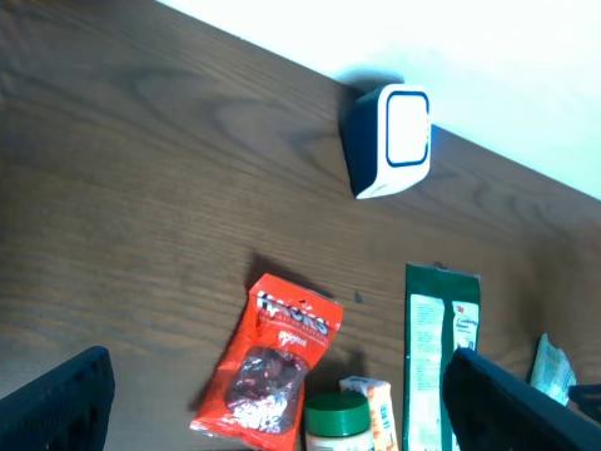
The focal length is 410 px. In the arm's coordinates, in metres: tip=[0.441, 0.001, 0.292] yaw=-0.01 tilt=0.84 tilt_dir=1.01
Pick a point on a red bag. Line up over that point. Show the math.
Red bag: at (252, 407)
Spot straight below the gripper: (99, 332)
Offset right in the image ~ 0.134 m
Offset up in the image ~ -0.067 m
Image right, in the arm's axes = (cos(yaw), sin(yaw)) = (cos(-0.01), sin(-0.01)) = (1.000, -0.010)
Image up, in the arm's axes = (-sin(yaw), cos(yaw)) = (0.010, 1.000)
Move = offset right * image right + offset up * image up = 0.134 * (1.000, -0.010) + (-0.067) * (0.010, 1.000) = (0.133, -0.068) m
Goal = tip + move = (0.441, 0.001) + (0.133, -0.068) = (0.574, -0.067) m
Length of the move = sqrt(0.133**2 + (-0.068)**2) = 0.149 m
Lined up before the move (within 0.02 m)? 0.149 >= 0.02, so no
